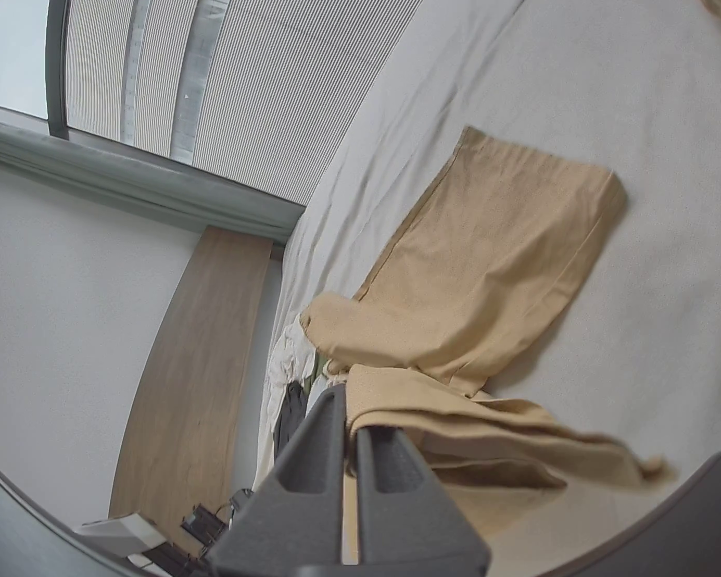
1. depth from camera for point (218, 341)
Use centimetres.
104.2 cm
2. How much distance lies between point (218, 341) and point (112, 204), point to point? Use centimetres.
103.0 cm
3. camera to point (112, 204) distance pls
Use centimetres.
109.8 cm
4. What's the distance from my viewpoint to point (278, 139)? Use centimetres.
110.5 cm
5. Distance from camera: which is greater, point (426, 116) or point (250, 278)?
point (250, 278)
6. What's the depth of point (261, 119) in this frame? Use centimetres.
102.4 cm
